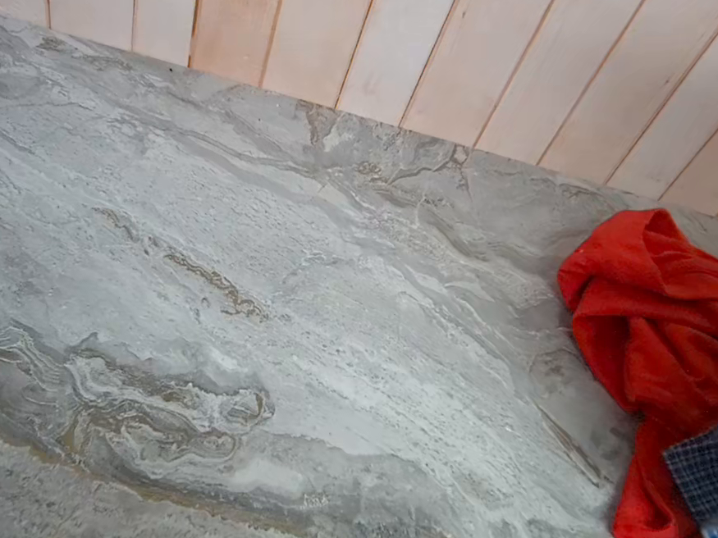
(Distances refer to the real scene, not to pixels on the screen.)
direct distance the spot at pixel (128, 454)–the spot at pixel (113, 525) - 3.0 centimeters
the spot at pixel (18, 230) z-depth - 28.8 centimeters
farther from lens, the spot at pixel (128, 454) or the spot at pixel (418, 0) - the spot at pixel (418, 0)
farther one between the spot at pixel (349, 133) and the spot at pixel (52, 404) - the spot at pixel (349, 133)
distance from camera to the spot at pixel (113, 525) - 21.4 centimeters
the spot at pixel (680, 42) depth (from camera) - 51.3 centimeters
